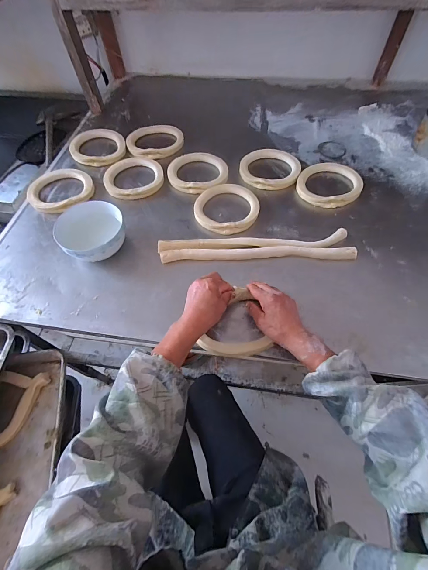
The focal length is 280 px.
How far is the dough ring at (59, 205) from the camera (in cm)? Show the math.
Edges: (29, 203), (89, 175)
True size ≈ 19.0 cm
Size in pixels = √((89 − 29)² + (203 − 175)²) = 66 px
Distance = focal length × true size ÷ size in pixels = 280 × 19.0 ÷ 66 = 80.6 cm
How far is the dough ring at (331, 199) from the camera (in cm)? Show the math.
Edges: (295, 185), (363, 185)
True size ≈ 18.7 cm
Size in pixels = 363 − 295 = 68 px
Distance = focal length × true size ÷ size in pixels = 280 × 18.7 ÷ 68 = 77.0 cm
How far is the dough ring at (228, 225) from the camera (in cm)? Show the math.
Edges: (193, 209), (260, 209)
True size ≈ 17.5 cm
Size in pixels = 260 − 193 = 67 px
Distance = focal length × true size ÷ size in pixels = 280 × 17.5 ÷ 67 = 73.1 cm
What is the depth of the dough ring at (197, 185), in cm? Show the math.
Edges: (167, 173), (228, 173)
True size ≈ 18.0 cm
Size in pixels = 228 − 167 = 61 px
Distance = focal length × true size ÷ size in pixels = 280 × 18.0 ÷ 61 = 82.6 cm
